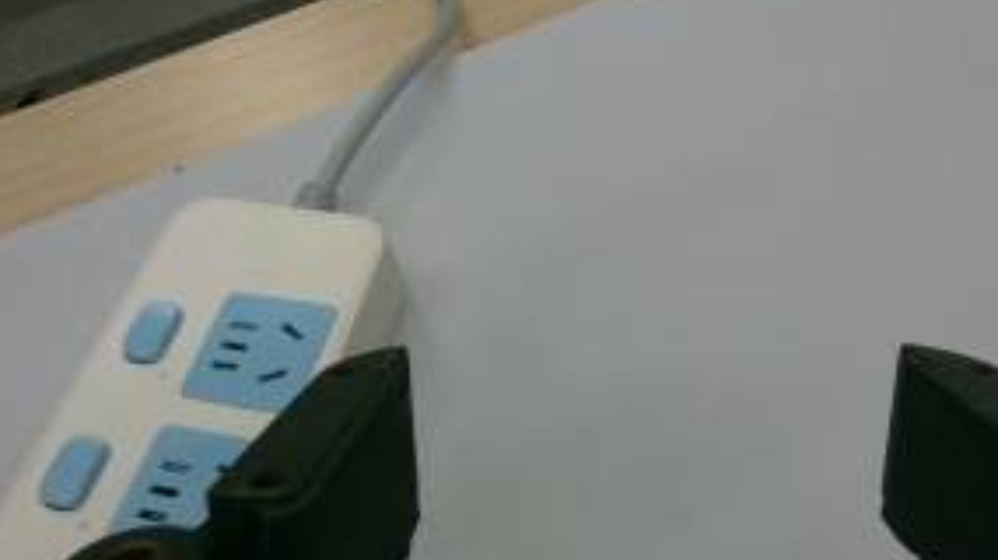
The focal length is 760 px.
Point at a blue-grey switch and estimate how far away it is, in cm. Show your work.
Position in the image: (78, 463)
Endpoints: (54, 509), (90, 437)
Span in pixels = √((90 - 54)² + (509 - 437)²) = 80 px
True span ≈ 1.9 cm
Distance = focal length · true span / span in pixels = 760 · 1.9 / 80 = 18.1 cm
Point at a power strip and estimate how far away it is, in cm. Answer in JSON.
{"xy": [264, 295], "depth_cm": 21.5}
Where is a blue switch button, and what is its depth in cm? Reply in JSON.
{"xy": [162, 316], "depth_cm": 21.0}
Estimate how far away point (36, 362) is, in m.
0.242
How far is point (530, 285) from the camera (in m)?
0.249
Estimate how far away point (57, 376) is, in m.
0.239
